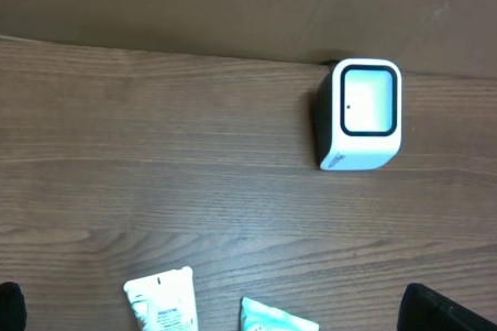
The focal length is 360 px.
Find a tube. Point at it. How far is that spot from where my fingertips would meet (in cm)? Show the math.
Where the fingertips would meet: at (201, 303), depth ~ 9.5 cm
Tube: at (158, 293), depth ~ 38.4 cm
Ahead = object depth - fingertip depth = 38.4 - 9.5 = 28.9 cm
Right of the fingertips ~ -4.9 cm
Down from the fingertips ~ 9.1 cm
Total distance = sqrt(ahead**2 + right**2 + down**2) = sqrt(28.9**2 + (-4.9)**2 + 9.1**2) = 30.7 cm
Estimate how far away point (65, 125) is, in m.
0.454
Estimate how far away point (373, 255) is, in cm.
45.3
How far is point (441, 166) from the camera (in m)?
0.504
